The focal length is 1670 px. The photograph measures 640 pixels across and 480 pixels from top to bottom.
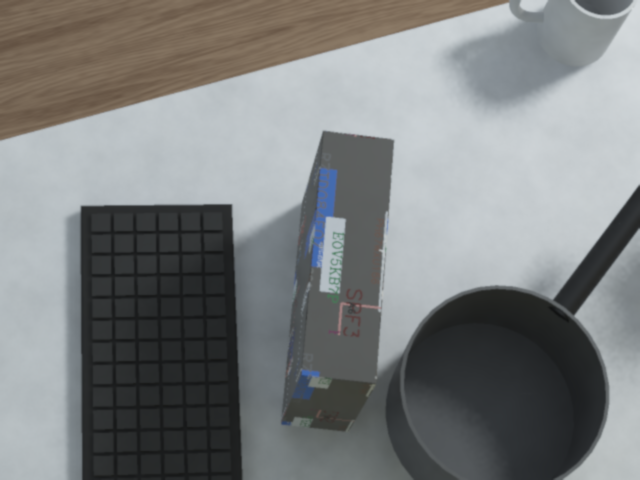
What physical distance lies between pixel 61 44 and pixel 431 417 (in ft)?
3.740

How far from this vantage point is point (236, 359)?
4.579 ft

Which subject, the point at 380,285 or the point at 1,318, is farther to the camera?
the point at 1,318

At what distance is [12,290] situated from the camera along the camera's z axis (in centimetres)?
140.7

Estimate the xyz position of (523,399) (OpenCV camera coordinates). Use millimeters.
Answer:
(173, 136, 1422)

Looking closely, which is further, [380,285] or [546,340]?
[546,340]

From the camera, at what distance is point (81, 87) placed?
2.342 meters

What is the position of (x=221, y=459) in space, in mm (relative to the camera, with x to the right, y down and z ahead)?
(-80, 179, 1363)

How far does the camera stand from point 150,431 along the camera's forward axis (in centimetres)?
136.7

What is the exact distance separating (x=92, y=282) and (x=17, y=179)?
120 millimetres

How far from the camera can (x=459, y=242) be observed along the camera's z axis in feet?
4.814

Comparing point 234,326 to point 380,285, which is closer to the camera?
point 380,285

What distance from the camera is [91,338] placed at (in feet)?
4.551

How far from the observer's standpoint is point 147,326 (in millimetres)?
1393

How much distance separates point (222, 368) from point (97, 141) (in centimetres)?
23.5

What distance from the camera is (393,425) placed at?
1371 millimetres

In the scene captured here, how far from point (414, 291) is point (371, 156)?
18.3 centimetres

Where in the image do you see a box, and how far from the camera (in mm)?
(338,282), 1270 mm
